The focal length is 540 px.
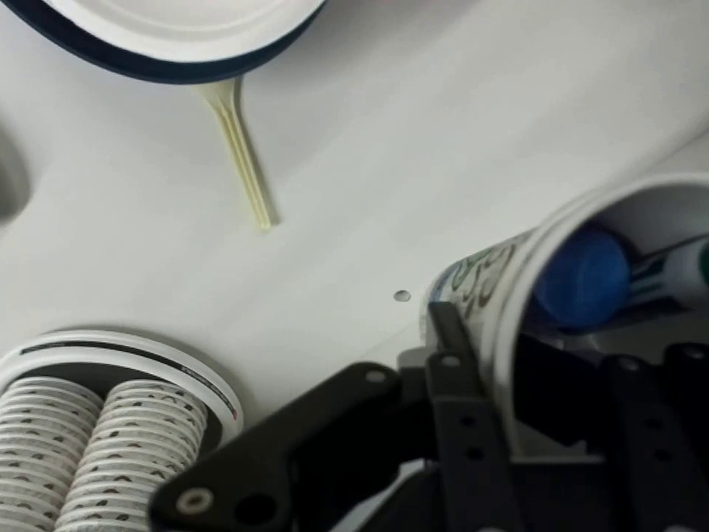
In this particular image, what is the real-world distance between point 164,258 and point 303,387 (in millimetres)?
188

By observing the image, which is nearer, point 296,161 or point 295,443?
point 295,443

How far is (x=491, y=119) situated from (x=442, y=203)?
0.229ft

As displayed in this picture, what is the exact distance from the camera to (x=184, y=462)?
0.450 meters

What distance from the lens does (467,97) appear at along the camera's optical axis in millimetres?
341

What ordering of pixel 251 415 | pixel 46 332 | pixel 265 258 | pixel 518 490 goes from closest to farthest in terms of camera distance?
pixel 518 490
pixel 265 258
pixel 46 332
pixel 251 415

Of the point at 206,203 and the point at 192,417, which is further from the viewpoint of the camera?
the point at 192,417

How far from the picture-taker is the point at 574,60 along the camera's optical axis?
0.325 meters

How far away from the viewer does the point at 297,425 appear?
10.3 cm

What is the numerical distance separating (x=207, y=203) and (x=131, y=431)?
0.197 m

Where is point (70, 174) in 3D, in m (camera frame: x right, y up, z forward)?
(-0.194, 0.062, 0.374)

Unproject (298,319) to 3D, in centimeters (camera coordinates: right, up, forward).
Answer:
(-4.9, -4.6, 46.7)

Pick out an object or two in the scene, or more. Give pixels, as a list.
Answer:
- patterned paper cup (474, 284)

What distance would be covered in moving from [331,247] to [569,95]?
0.195 m

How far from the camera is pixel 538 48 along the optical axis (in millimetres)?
321

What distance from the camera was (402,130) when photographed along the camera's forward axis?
0.355 metres

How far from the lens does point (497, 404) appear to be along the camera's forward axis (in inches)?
4.68

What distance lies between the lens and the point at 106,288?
17.39 inches
